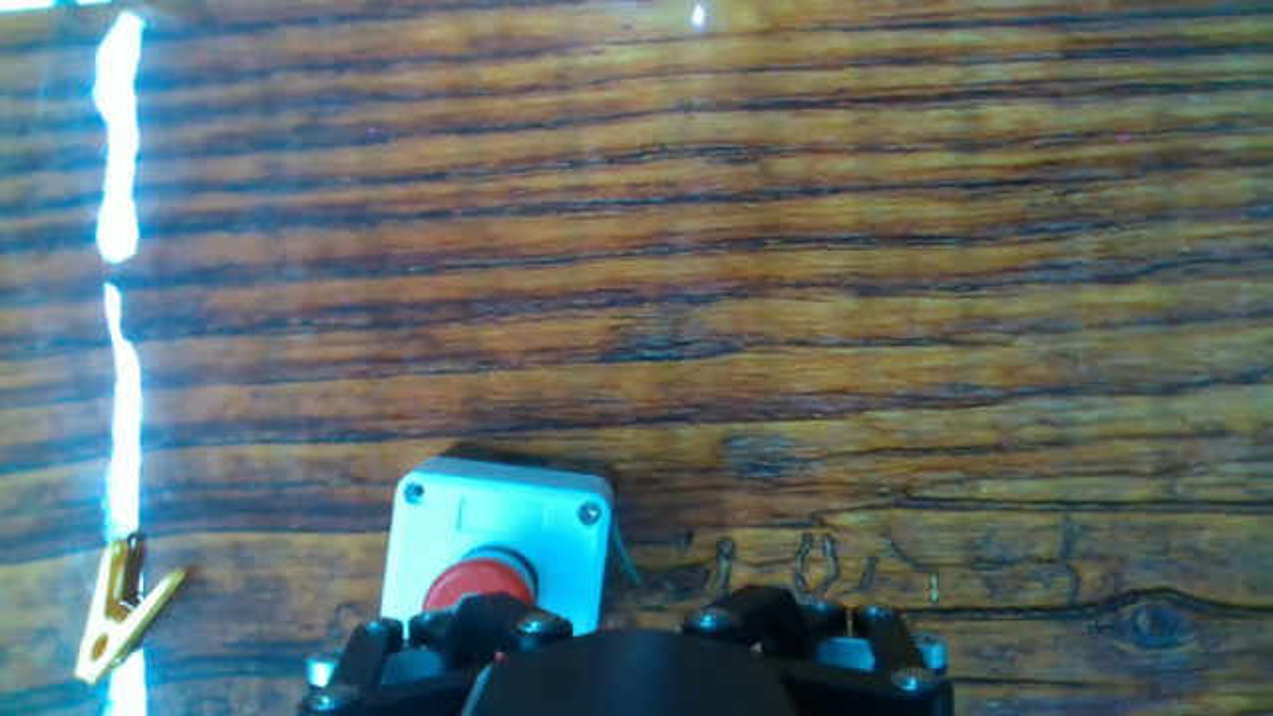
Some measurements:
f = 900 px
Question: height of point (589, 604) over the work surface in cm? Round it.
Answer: 7 cm.

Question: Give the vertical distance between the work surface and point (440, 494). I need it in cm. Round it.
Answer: 7 cm.

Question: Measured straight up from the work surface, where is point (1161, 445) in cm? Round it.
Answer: 0 cm.

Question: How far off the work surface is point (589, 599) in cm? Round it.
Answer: 7 cm.

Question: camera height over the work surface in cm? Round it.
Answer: 36 cm.

